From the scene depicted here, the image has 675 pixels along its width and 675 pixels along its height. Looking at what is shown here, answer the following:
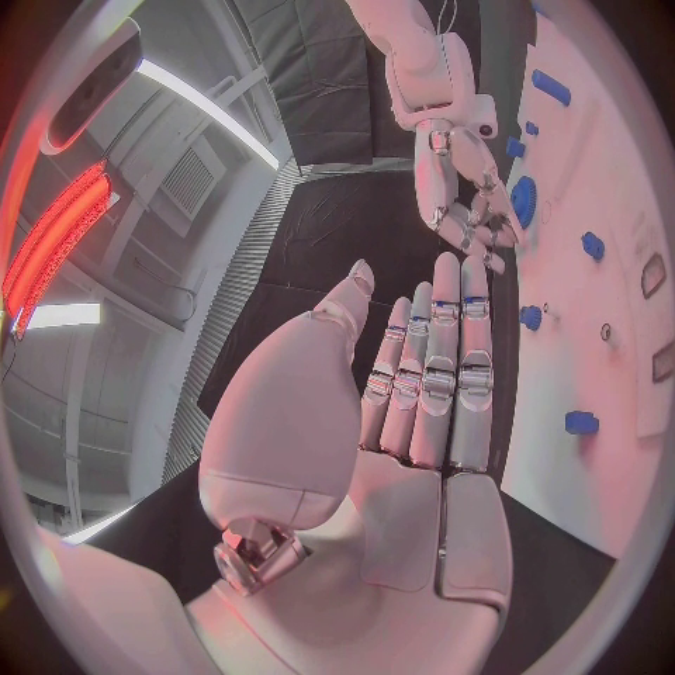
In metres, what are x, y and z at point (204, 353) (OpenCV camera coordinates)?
(-1.063, 0.094, 1.265)

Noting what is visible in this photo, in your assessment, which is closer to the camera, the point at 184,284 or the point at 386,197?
the point at 386,197

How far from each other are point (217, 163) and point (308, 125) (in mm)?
1318

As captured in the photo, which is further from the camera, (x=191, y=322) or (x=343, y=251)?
(x=191, y=322)

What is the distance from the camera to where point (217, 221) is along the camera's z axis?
162.4 cm

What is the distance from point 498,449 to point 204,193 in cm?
251.3

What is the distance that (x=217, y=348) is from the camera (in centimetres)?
121.6

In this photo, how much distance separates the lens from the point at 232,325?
3.994 feet

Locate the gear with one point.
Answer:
[522, 201]

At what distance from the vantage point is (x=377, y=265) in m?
0.858

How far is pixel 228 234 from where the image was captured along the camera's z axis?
163.4 centimetres

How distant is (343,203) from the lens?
42.70 inches

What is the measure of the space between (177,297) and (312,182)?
1.548 m

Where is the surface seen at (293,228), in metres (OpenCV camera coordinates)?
(-0.333, -0.611, 1.218)

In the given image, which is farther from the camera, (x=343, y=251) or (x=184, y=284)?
(x=184, y=284)

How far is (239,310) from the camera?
48.63 inches

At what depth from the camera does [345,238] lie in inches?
39.10

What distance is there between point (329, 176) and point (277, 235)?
1.744ft
